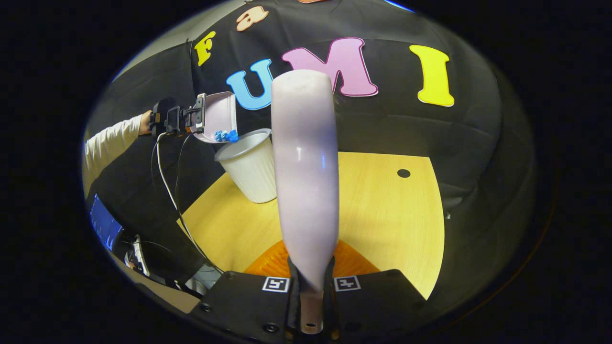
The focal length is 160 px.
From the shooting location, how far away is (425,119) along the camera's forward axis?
439 mm

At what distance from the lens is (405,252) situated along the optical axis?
0.850ft

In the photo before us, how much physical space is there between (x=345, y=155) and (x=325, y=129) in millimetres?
618

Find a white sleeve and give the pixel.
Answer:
[112,143]

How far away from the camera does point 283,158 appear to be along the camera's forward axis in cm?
9.2

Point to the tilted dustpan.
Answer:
[217,117]

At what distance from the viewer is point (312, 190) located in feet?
0.30

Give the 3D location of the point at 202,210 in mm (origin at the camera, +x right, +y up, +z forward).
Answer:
(-464, -178, 554)

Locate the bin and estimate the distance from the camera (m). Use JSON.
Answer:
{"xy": [248, 167], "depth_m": 0.440}

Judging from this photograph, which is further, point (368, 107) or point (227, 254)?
point (368, 107)

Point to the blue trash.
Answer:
(225, 136)

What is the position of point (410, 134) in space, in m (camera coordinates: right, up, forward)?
(0.436, 0.197, 0.517)

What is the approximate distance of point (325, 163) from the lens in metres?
0.09

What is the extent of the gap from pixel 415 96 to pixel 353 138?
1.172 ft

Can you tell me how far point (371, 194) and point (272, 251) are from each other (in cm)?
41.8

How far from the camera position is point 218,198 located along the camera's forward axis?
2.006 feet

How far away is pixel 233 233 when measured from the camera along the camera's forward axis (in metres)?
0.42

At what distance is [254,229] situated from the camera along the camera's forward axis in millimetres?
430

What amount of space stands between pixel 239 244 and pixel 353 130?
653mm

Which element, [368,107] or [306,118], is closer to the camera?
[306,118]

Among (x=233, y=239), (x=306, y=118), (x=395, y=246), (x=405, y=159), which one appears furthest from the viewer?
(x=405, y=159)
